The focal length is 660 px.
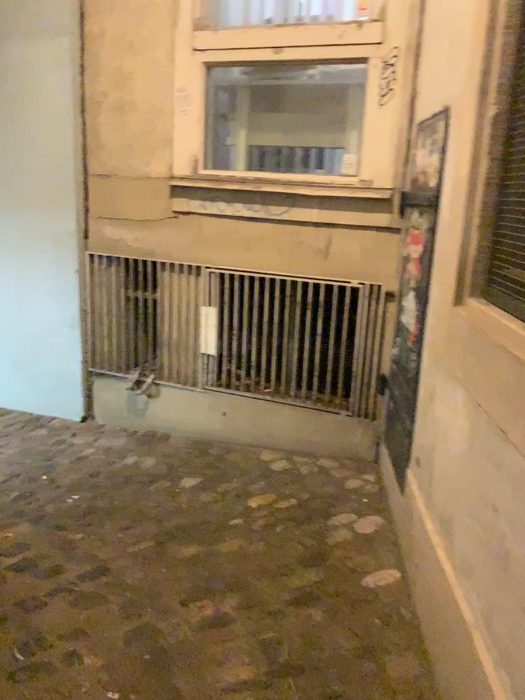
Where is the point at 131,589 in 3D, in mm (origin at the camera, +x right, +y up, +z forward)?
(-406, -745, 2048)

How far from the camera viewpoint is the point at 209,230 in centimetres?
302

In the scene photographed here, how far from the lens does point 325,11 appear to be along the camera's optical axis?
2.80 metres

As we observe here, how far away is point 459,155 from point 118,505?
1781mm

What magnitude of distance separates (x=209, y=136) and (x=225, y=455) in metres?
1.44

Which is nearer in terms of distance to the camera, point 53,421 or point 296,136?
point 296,136

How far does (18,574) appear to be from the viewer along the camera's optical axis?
2.12 meters

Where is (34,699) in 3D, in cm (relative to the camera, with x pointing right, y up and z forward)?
(-55, -84, 159)

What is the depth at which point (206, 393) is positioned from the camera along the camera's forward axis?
10.6 ft

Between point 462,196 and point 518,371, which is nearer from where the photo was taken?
point 518,371

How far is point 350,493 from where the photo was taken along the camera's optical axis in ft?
8.75

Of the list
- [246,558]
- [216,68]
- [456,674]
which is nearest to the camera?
[456,674]

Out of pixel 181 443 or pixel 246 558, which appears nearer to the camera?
pixel 246 558

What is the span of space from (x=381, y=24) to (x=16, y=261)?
2212mm

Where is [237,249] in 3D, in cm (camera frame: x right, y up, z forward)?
(-11, 45, 298)

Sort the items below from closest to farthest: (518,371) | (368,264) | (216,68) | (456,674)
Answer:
(518,371), (456,674), (368,264), (216,68)

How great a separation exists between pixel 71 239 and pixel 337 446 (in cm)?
166

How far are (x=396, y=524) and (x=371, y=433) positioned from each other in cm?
72

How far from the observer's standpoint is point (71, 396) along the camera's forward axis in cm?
358

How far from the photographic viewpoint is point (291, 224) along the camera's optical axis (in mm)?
2838

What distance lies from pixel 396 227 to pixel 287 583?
1426mm

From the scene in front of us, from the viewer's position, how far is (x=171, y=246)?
123 inches

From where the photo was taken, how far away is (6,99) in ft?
11.1
